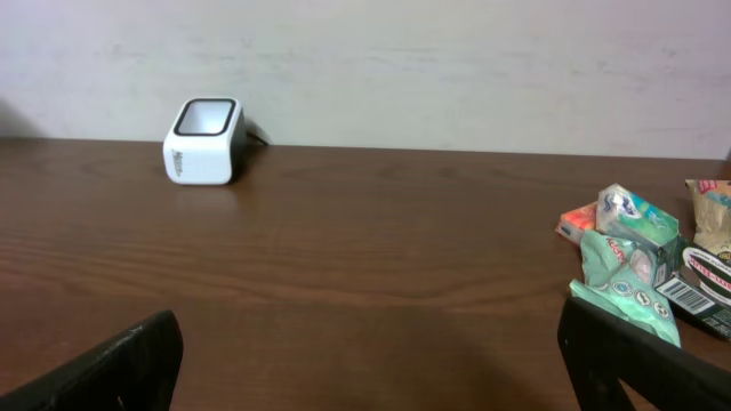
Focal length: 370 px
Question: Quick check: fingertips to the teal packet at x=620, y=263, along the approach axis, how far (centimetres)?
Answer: 19.3 cm

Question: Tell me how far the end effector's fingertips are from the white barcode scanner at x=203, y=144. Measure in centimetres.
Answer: 43.7 cm

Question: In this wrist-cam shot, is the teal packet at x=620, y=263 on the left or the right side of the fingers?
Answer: right

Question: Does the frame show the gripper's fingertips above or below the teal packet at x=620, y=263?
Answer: below

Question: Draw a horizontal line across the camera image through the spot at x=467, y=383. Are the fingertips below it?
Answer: no

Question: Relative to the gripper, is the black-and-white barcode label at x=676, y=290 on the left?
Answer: no

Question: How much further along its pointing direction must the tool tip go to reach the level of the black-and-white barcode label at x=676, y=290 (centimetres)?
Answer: 15.6 cm

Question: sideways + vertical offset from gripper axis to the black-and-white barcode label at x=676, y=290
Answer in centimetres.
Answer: right: 23.8 cm, down: 10.4 cm

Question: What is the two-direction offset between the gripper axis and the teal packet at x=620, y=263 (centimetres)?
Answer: right: 21.9 cm, down: 10.4 cm

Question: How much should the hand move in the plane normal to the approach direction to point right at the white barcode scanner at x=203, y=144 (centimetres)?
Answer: left: 20.3 cm, down: 5.4 cm

